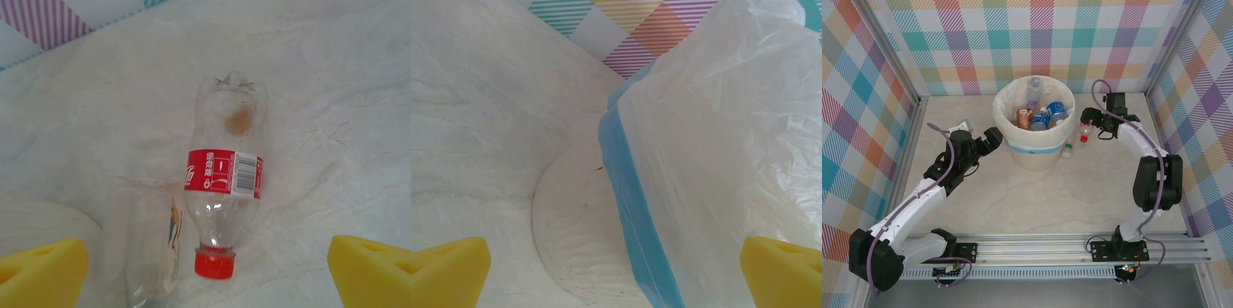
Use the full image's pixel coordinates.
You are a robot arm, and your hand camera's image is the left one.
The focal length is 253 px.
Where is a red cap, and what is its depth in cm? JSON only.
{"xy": [215, 264], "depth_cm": 18.5}
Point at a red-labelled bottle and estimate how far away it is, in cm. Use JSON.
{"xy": [224, 192], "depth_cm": 17.8}
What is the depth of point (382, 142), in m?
0.207
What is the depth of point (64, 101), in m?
0.329
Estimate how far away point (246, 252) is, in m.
0.219
